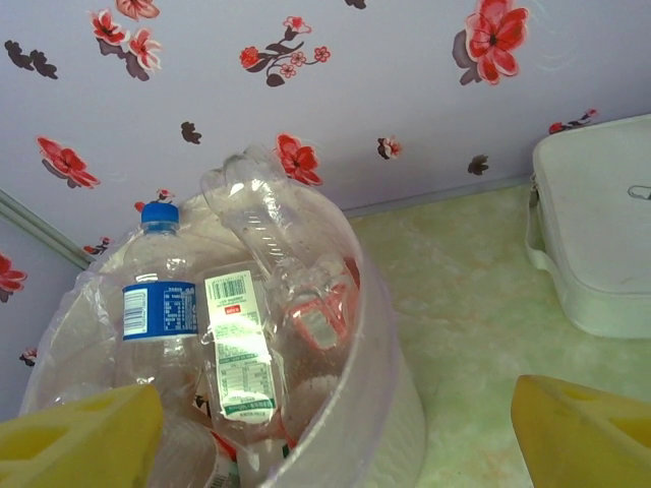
The estimated depth of the spot at (595, 221) from the camera is 16.8 inches.
Comparing how far the spot at (71, 145) and the spot at (561, 183) are from the camera, the nearer is the spot at (561, 183).
A straight line from the spot at (319, 419) to the spot at (561, 183) would be 16.8 inches long.
Along the camera's viewing axis, the spot at (554, 147) is 19.9 inches out.
A string stretched from the spot at (554, 147) to the spot at (539, 448) would measure 20.4 inches.
